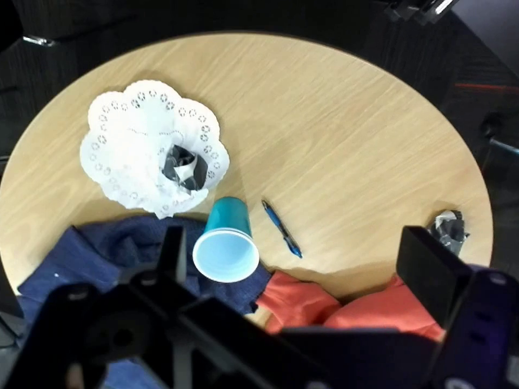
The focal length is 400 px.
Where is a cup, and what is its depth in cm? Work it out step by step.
Pixel: (226, 252)
Edges: (213, 205), (232, 282)
Span in pixels = √((232 - 213)² + (282 - 205)²) = 79 px
Real span ≈ 12.7 cm
Distance from the camera = focal length × real span / span in pixels = 400 × 12.7 / 79 = 64.3 cm
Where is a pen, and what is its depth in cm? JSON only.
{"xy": [291, 242], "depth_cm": 70.3}
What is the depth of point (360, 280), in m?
0.746
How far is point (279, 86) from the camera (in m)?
0.565
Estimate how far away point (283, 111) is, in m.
0.585
